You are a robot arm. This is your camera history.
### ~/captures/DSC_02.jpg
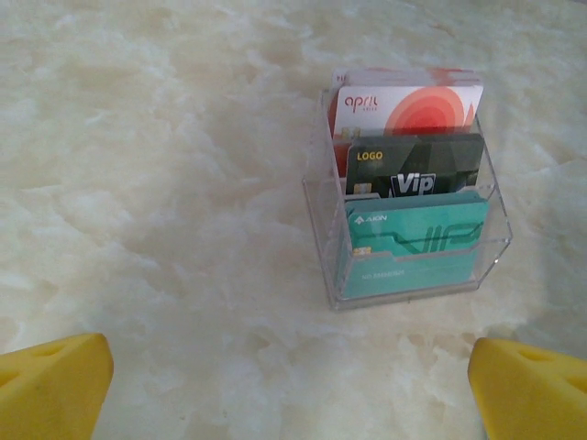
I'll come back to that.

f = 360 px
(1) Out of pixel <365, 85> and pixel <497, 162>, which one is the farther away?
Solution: pixel <497, 162>
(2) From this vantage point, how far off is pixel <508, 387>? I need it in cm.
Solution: 7.9
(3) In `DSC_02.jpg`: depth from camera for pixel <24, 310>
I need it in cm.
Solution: 19.3
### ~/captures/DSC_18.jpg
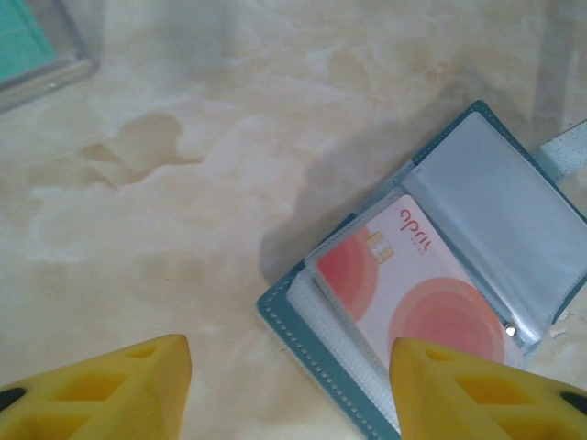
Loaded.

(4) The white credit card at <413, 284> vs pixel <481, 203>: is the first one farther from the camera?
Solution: nope
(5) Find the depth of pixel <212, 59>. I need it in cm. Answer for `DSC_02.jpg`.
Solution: 29.7
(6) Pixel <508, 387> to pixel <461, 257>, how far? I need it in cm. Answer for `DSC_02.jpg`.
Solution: 15.3
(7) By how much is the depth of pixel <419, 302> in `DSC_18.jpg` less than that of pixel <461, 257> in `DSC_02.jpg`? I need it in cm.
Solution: 7.4
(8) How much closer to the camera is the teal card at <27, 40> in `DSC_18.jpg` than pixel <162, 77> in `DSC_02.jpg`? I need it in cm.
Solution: 15.3
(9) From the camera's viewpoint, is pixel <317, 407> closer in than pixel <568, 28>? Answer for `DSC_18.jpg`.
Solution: yep
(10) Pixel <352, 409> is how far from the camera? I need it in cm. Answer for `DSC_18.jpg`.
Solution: 13.4
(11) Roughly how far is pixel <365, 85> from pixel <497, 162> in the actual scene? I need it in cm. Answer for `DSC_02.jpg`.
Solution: 16.6
